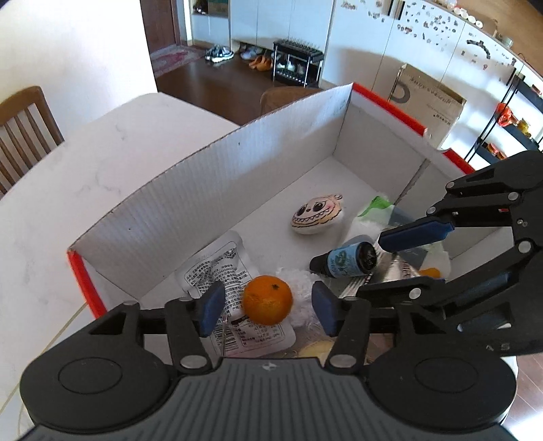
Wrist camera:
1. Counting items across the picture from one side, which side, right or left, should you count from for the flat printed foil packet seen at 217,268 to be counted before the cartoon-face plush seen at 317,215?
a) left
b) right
a
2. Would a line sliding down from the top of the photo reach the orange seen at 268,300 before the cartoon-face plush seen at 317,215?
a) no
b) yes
a
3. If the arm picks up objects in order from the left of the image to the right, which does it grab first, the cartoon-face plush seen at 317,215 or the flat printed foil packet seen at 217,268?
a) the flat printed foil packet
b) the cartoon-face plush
a
